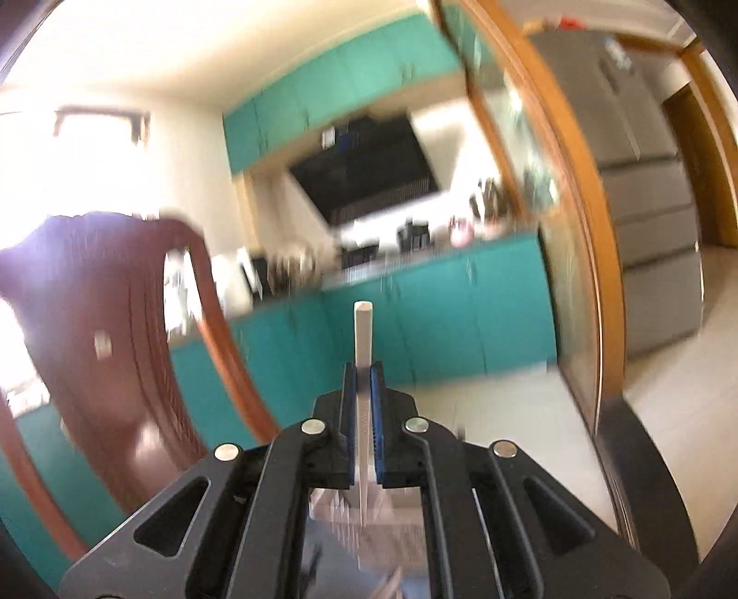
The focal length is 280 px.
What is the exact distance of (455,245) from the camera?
140.7cm

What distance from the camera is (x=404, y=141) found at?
1.547 m

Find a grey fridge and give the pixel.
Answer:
(645, 184)

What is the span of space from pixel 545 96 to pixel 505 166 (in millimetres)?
1025

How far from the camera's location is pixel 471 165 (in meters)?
1.707

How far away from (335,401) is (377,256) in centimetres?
183.0

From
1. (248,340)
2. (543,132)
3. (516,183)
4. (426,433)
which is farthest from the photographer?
(516,183)

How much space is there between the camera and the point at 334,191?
1874mm

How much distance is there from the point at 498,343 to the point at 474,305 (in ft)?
0.842

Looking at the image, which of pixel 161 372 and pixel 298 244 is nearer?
pixel 161 372

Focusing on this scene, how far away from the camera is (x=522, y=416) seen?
3.505 ft

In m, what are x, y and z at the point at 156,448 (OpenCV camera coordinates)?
(-0.250, 0.179, 0.236)

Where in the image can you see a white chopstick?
(362, 332)

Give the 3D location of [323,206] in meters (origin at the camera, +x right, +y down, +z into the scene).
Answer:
(-0.301, -0.670, 1.964)

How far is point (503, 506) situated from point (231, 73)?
2453mm

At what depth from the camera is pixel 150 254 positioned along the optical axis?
0.321 m

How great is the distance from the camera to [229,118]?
71.42 inches

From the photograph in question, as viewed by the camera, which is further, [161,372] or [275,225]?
[275,225]

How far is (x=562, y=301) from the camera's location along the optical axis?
3.619 feet
